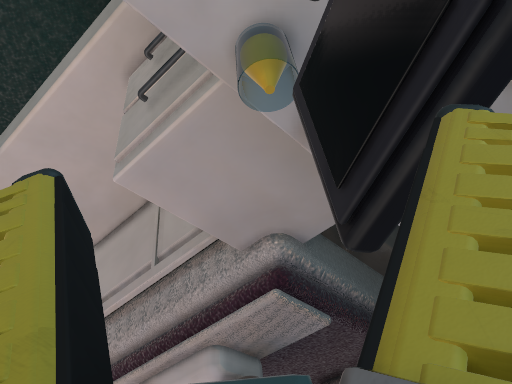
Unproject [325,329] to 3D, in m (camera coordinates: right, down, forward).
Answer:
(0.220, 0.435, 1.465)

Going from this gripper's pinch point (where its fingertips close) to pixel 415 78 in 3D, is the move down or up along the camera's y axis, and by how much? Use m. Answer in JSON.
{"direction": "up", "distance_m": 0.060}

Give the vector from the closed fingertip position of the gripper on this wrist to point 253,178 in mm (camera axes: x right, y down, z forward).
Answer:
(-4, -31, 1044)

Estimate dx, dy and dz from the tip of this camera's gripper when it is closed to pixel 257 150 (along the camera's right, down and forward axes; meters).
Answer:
(0.006, -0.096, 0.977)

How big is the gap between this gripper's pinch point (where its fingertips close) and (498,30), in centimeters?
15.6

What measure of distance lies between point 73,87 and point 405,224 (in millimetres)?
1533

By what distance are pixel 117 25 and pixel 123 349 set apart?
1.094 m

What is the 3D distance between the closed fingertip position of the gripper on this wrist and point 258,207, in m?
1.128

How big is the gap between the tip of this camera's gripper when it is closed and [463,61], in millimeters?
154

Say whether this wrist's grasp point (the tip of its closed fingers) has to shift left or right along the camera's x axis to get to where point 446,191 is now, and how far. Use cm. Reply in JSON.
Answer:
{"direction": "right", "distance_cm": 4.1}

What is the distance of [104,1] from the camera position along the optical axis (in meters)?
1.501

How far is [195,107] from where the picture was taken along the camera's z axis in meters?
1.013

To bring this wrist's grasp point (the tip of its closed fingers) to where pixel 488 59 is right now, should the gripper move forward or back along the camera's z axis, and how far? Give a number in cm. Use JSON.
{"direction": "forward", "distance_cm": 8.4}

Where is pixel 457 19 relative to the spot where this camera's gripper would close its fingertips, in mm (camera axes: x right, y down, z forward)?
(103, -82, 90)

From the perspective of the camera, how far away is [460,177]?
9.4cm

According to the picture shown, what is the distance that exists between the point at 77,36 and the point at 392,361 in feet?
5.677

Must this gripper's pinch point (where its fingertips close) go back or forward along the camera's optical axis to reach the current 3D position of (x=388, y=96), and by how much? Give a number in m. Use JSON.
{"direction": "forward", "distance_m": 0.134}

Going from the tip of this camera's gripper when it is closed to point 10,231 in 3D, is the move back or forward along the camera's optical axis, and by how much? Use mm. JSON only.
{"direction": "back", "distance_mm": 29}

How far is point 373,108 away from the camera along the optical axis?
28.9 centimetres

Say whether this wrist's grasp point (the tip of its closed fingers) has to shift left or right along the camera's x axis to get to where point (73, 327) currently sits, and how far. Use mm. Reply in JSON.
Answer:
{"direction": "left", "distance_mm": 31}
